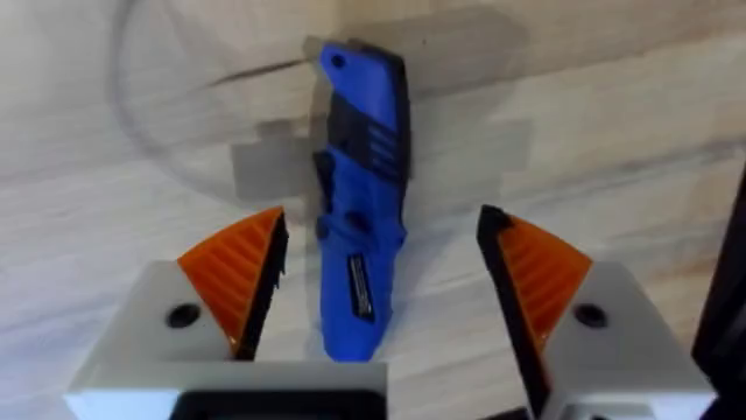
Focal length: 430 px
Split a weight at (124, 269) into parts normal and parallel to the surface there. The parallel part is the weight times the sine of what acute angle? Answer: 0 degrees.
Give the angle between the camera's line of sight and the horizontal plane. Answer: 61 degrees.
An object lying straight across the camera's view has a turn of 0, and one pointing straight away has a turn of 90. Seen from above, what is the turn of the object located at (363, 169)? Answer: 88 degrees.
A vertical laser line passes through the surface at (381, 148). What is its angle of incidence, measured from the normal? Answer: 4 degrees.
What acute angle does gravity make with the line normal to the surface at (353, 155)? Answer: 19 degrees.
